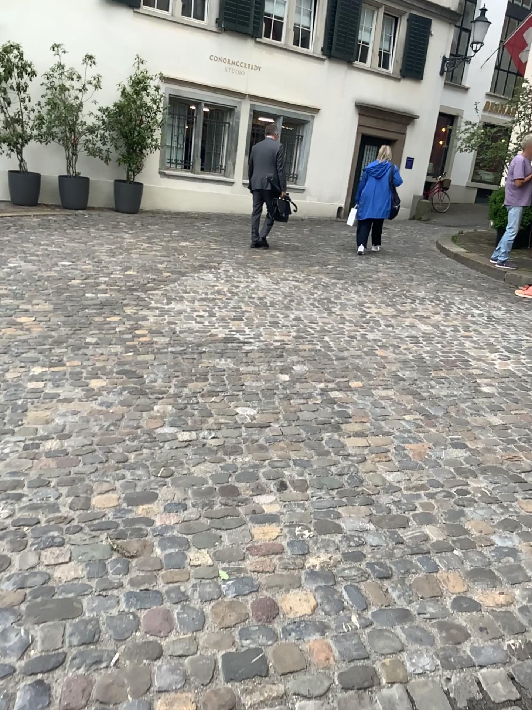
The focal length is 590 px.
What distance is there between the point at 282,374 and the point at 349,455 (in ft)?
3.40

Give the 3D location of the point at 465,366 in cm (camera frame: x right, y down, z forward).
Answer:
(142, 13, 417)

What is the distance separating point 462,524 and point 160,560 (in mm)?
1167

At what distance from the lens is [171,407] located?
3.13 m

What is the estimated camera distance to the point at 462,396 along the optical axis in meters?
3.61

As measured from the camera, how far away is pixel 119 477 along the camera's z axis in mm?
2445

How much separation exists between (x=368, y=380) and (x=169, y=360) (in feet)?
4.21

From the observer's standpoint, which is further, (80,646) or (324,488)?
(324,488)

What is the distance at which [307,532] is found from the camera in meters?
2.18

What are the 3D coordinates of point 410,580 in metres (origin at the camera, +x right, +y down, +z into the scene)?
(0.48, 0.78, 1.97)

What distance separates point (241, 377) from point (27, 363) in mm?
1291

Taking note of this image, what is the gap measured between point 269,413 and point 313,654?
5.23ft

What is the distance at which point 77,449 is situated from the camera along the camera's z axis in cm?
264

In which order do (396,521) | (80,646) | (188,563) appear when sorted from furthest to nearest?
(396,521)
(188,563)
(80,646)

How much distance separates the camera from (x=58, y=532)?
2070mm

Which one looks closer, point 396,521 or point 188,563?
point 188,563

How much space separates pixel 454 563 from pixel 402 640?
45 cm

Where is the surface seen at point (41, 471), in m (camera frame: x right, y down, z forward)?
(-0.92, 0.51, 2.44)

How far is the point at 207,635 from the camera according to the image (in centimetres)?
168

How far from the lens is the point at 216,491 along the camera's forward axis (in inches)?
94.4

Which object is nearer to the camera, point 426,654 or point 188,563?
point 426,654

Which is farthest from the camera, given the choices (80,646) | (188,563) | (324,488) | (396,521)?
(324,488)

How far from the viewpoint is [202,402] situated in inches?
127
